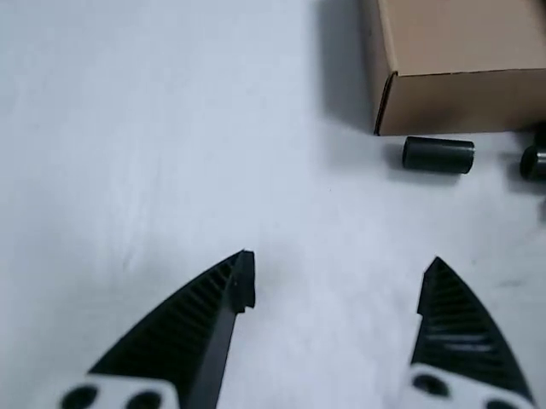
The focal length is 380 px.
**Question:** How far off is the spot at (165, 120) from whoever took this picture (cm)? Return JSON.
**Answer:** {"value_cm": 25.7}

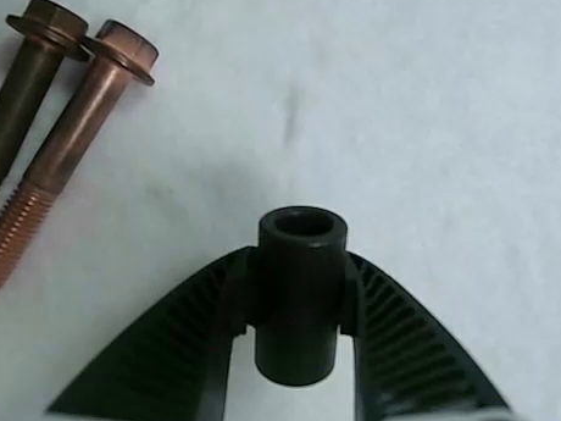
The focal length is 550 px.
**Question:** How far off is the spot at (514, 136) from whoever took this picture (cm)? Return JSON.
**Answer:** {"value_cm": 15.5}

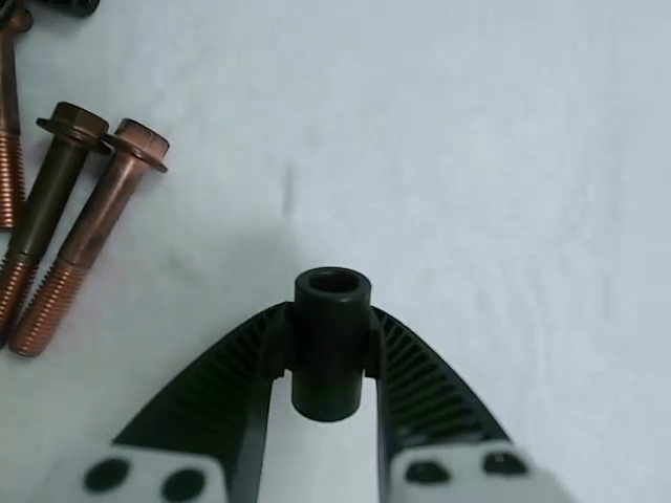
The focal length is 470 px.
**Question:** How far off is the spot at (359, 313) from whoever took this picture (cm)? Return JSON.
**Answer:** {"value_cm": 12.0}

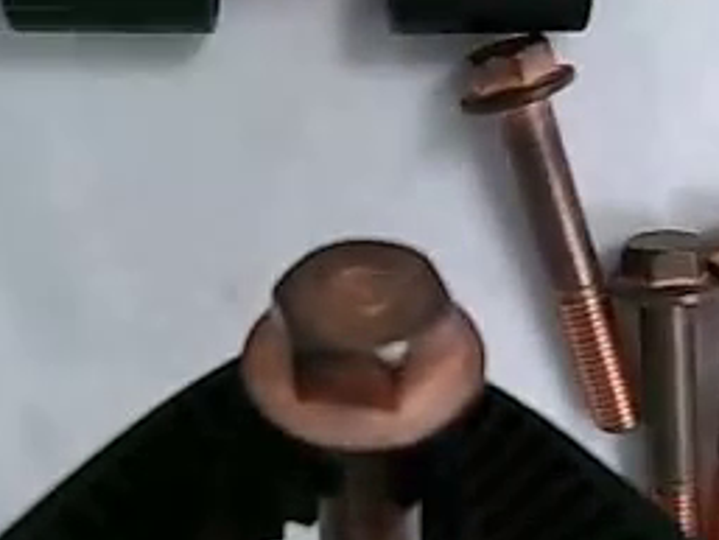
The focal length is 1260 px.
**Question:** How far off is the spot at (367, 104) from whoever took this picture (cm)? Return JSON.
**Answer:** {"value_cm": 23.6}

